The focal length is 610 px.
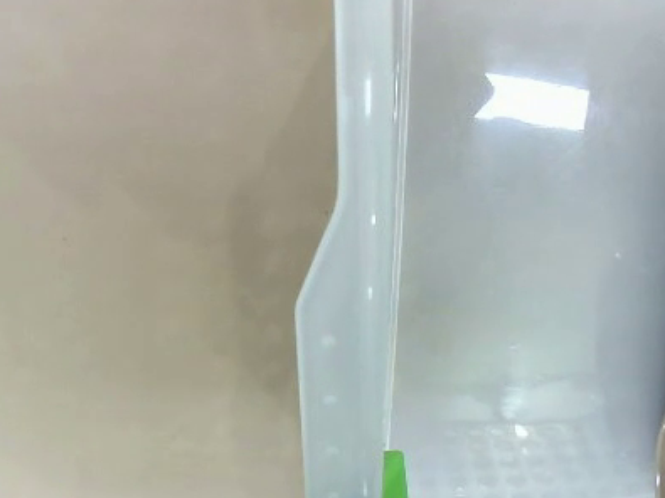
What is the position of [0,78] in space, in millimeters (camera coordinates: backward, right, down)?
(-141, -87, -47)

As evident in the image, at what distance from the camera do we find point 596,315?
168 millimetres

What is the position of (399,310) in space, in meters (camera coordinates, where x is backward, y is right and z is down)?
(-0.168, 0.019, 0.017)

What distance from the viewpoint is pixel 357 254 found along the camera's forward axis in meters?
0.08

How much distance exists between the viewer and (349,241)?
8.1cm

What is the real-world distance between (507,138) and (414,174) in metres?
0.03

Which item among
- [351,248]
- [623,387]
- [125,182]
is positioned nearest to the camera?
[351,248]

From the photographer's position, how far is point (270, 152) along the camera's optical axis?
0.15 m

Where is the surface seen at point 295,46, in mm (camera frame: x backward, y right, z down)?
(-138, -9, -48)

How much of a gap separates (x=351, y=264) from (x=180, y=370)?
115 mm

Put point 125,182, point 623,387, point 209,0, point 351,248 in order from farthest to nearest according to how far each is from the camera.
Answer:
1. point 623,387
2. point 125,182
3. point 209,0
4. point 351,248

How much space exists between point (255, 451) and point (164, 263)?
0.239ft

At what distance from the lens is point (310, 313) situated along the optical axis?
0.273ft

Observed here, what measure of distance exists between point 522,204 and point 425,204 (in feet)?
0.09

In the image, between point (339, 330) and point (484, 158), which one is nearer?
point (339, 330)

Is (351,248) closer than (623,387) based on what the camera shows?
Yes

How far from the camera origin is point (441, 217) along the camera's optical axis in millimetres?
156

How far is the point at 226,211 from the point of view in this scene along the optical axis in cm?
15.7

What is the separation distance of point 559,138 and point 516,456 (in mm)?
108

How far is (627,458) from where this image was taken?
0.19 m

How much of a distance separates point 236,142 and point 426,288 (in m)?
0.06

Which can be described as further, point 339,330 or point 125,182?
point 125,182

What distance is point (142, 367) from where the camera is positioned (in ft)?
0.59
